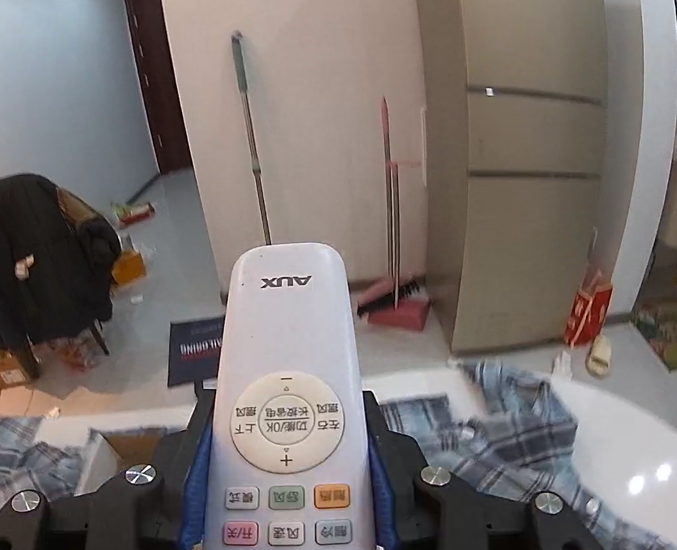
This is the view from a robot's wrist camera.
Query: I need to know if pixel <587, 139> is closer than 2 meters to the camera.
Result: yes
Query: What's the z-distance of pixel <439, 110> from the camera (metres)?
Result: about 1.26 meters
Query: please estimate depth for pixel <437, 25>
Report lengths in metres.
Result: about 1.06 meters
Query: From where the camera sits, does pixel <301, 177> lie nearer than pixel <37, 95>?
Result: yes
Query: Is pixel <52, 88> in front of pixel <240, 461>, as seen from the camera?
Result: no
